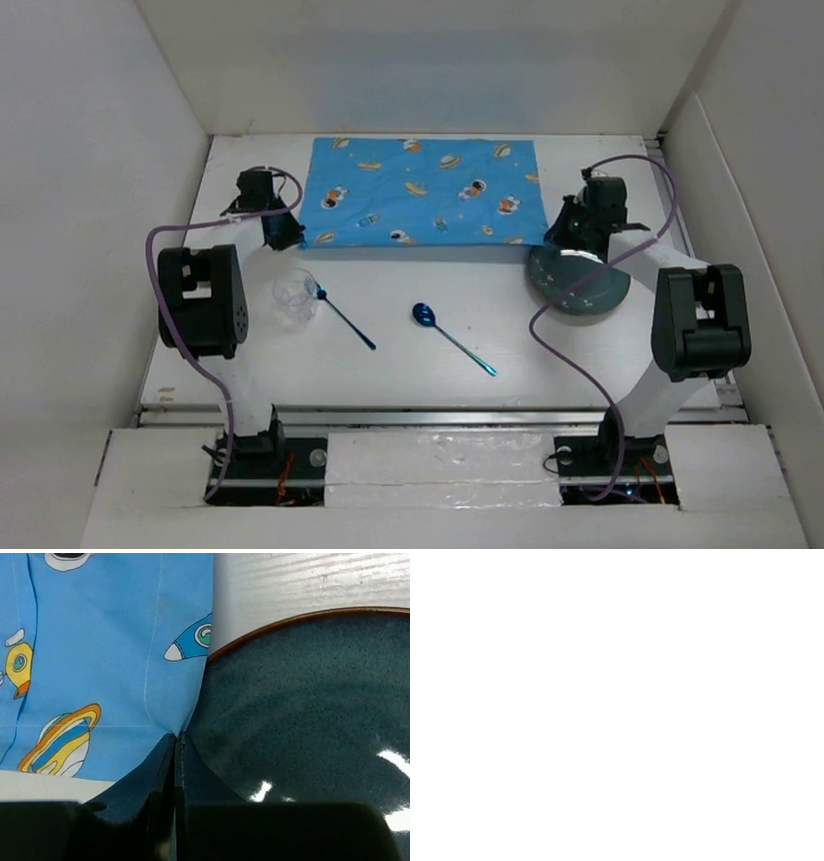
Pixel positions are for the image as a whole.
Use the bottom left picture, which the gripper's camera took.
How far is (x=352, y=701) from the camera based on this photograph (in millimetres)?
156

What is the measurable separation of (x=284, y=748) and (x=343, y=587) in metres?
0.081

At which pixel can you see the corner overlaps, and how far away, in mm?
(172, 704), 168 mm

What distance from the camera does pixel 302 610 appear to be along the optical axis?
0.173m

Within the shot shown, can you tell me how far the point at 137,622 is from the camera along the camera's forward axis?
0.177 meters

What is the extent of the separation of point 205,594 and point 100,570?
0.065m

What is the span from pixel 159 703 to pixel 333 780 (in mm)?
90

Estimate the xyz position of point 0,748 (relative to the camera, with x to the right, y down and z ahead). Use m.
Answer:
(-0.138, 0.028, 0.228)

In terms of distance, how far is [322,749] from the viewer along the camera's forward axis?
0.544ft

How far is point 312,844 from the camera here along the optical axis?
0.104 feet

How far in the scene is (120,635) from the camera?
0.596 feet

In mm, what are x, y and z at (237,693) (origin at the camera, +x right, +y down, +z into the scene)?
(15, -7, 172)

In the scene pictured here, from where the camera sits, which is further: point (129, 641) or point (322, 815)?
point (129, 641)

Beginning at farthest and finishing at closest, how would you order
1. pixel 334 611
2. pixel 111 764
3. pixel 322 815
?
1. pixel 111 764
2. pixel 334 611
3. pixel 322 815

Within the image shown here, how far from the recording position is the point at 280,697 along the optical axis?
16.6 centimetres

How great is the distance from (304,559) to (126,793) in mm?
142

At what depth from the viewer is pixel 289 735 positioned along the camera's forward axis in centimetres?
17.0

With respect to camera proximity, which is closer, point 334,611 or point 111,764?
point 334,611
